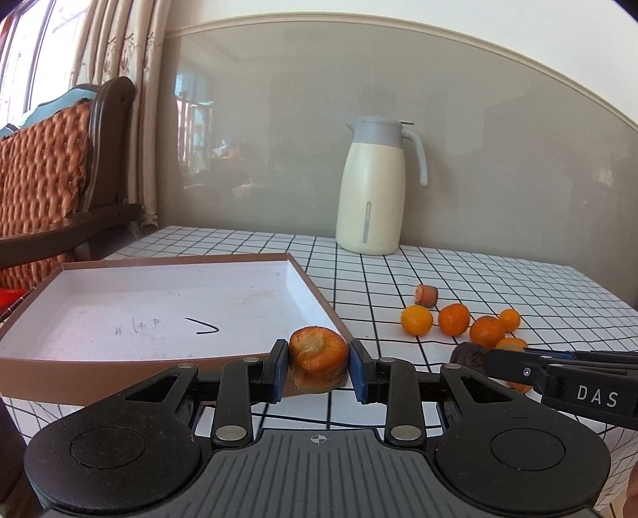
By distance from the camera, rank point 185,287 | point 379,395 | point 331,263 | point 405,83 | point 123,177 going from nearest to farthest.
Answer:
1. point 379,395
2. point 185,287
3. point 331,263
4. point 405,83
5. point 123,177

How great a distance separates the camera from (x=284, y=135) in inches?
24.85

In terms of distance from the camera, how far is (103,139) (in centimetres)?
49.3

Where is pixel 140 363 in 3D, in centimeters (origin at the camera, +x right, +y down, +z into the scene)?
(-12.1, 6.0, 16.9)

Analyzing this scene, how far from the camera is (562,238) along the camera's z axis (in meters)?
0.65

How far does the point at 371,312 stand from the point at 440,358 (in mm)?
111

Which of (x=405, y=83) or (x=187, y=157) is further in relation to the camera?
(x=187, y=157)

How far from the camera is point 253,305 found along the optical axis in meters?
0.35

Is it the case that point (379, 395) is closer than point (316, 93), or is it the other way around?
point (379, 395)

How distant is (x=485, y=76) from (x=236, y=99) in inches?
24.37

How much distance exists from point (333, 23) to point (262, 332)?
2.293 feet

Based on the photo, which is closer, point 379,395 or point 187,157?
point 379,395

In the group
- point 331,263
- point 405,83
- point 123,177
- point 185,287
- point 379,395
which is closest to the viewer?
point 379,395

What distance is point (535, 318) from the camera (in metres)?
0.36

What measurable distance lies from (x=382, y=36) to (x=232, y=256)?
0.62 m

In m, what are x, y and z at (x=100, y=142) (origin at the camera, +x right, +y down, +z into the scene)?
(-0.492, -0.299, 0.487)

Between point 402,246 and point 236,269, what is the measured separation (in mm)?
410

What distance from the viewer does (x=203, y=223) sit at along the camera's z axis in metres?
0.71

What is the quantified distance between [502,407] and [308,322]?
0.27 meters

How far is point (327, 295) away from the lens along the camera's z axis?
1.299 ft

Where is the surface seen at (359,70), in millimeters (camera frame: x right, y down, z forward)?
(93, -470, 563)

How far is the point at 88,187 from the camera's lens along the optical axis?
50.1 centimetres

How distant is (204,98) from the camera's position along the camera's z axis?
0.60 meters
